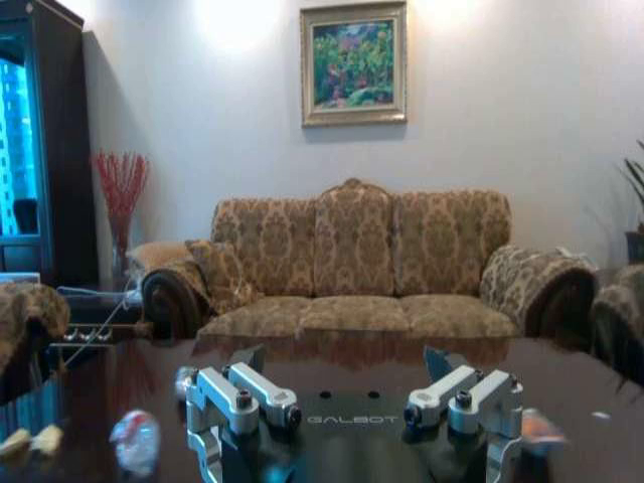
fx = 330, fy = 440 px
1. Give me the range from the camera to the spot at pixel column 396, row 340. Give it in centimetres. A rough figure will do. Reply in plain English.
Roughly 115 cm.
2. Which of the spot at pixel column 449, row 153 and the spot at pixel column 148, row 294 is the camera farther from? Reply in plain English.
Farther: the spot at pixel column 449, row 153
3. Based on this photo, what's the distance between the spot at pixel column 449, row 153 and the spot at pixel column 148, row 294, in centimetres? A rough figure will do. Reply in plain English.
Estimated: 207 cm.
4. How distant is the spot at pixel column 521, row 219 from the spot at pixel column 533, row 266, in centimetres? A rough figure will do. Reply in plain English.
My estimate is 90 cm.
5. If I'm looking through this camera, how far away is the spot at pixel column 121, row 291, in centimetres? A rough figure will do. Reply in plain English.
That's 201 cm.
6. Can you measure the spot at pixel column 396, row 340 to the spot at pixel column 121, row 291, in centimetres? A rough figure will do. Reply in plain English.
Best guess: 175 cm.
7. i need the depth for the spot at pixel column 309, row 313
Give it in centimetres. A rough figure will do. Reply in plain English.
The depth is 172 cm.
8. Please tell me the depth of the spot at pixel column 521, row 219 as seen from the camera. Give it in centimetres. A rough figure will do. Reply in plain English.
I'd say 233 cm.
